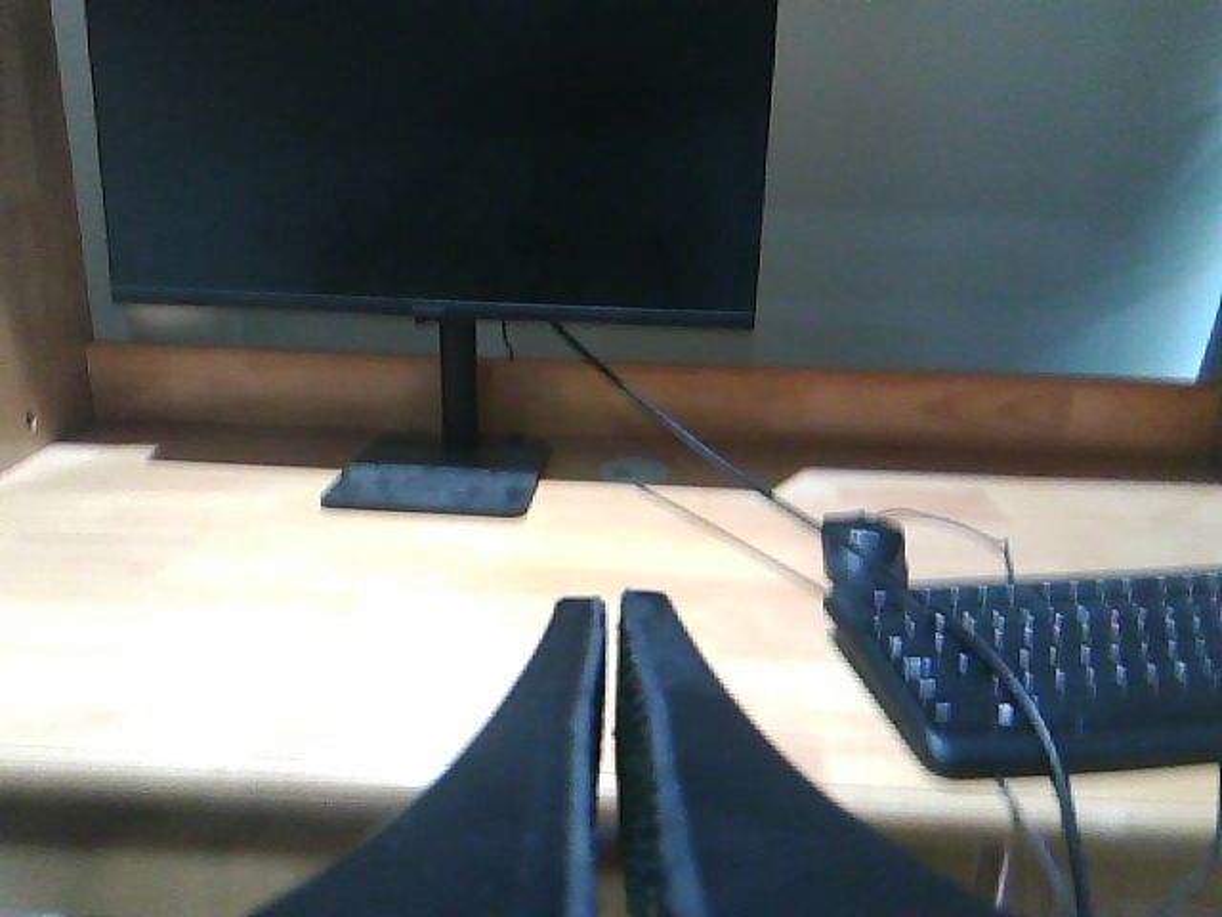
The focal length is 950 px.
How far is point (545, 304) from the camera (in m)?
0.781
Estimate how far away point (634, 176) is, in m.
0.749
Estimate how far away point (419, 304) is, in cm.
80.8
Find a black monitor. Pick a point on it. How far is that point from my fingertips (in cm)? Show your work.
Where the fingertips would meet: pixel (614, 664), depth ≈ 12.0 cm
Black monitor: pixel (451, 163), depth ≈ 75.2 cm
Forward = object depth - fingertip depth = 75.2 - 12.0 = 63.2 cm
Right of the fingertips ≈ -12.8 cm
Down from the fingertips ≈ -24.0 cm
Distance = √(forward² + right² + down²) = √(63.2² + (-12.8)² + (-24.0)²) = 68.8 cm
